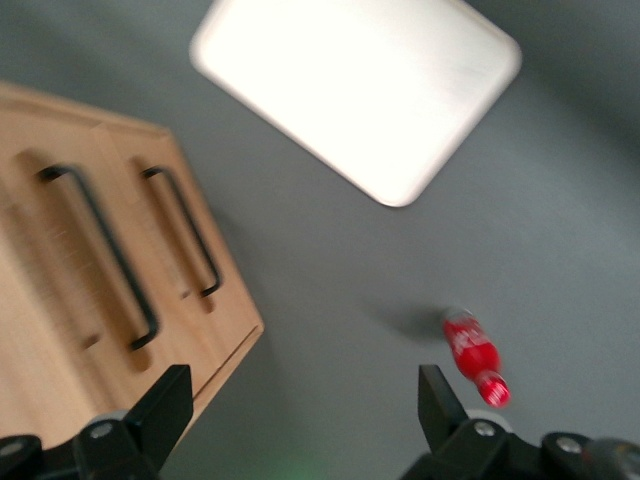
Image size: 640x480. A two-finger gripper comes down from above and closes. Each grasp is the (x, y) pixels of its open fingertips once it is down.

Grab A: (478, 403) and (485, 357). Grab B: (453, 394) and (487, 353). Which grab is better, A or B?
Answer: A

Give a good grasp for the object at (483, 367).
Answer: [[475, 404], [507, 362]]

